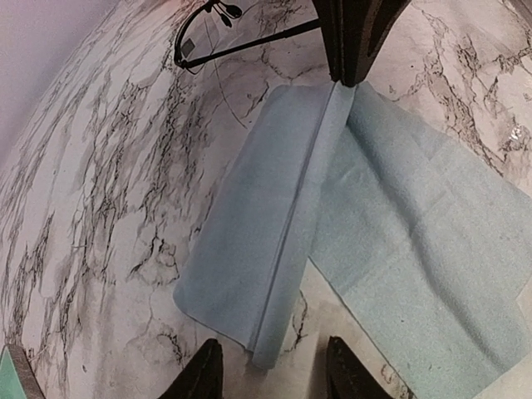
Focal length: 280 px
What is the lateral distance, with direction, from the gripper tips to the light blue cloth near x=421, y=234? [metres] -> 0.058 metres to the right
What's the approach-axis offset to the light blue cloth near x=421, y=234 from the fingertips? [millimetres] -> around 24 millimetres
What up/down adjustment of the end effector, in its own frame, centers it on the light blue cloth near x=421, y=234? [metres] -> 0.035 metres up
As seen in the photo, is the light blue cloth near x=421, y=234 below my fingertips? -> no
